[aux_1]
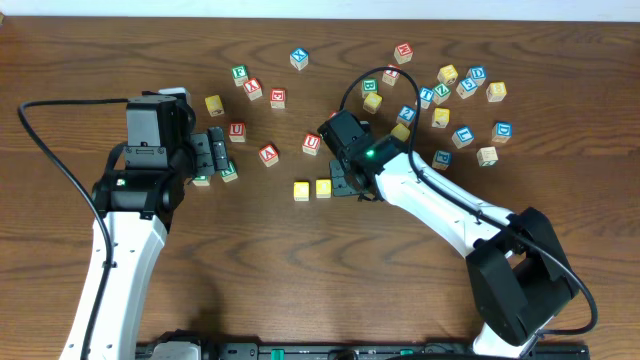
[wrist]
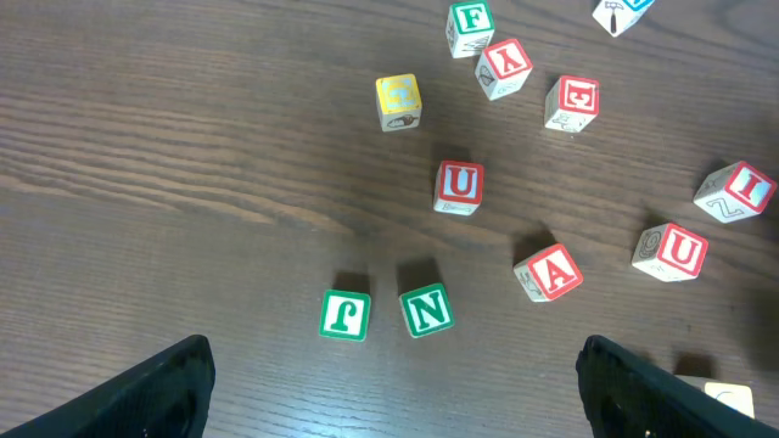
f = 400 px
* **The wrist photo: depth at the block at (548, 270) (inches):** 10
